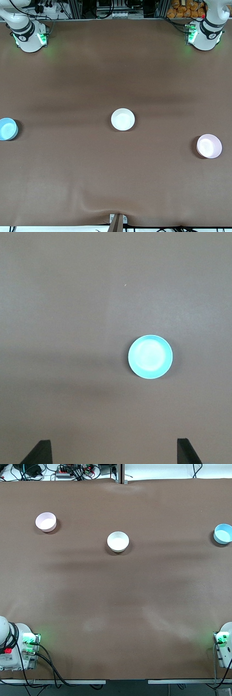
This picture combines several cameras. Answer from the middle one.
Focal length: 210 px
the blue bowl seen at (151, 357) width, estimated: 12.3cm
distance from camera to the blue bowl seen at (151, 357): 61.3cm
